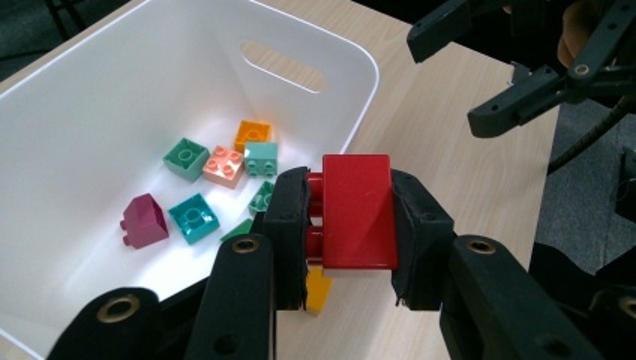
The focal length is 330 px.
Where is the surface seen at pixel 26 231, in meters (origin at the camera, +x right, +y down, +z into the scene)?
(-0.200, 0.035, 0.221)

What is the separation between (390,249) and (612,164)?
1.613 meters

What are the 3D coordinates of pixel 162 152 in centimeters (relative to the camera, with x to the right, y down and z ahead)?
(-15.3, -2.7, 32.0)

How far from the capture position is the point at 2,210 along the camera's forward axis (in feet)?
0.665

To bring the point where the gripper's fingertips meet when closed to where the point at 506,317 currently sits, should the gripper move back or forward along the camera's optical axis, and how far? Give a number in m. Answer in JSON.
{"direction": "back", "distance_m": 0.067}

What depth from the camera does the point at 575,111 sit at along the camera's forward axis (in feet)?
4.488

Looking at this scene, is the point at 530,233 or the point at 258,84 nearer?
the point at 258,84

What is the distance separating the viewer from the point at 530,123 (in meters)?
0.416

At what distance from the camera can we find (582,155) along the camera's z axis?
1.252 metres

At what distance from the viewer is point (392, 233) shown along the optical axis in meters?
0.087

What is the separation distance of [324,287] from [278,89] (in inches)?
7.13

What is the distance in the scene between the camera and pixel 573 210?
112.3 centimetres

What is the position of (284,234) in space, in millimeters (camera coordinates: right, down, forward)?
(-8, 12, 73)

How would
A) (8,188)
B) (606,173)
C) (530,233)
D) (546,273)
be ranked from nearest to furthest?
1. (8,188)
2. (530,233)
3. (546,273)
4. (606,173)

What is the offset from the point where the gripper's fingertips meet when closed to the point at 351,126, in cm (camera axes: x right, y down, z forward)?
(1.8, -5.2, 15.6)

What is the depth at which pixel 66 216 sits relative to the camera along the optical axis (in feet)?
0.817

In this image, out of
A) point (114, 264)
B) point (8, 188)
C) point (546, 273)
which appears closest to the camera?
point (8, 188)

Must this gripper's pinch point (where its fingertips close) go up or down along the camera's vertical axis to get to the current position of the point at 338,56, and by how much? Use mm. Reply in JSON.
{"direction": "up", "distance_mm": 101}

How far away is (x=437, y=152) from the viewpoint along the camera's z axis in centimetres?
37.9

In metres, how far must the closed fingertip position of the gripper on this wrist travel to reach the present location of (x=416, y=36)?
0.135

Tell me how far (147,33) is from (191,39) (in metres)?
0.041

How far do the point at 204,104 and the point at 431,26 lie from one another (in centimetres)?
23.3

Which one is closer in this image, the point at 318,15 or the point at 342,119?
the point at 342,119

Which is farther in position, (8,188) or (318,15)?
(318,15)

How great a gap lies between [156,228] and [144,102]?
0.107 metres

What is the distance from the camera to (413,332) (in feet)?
0.913

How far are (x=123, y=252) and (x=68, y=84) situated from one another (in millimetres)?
144
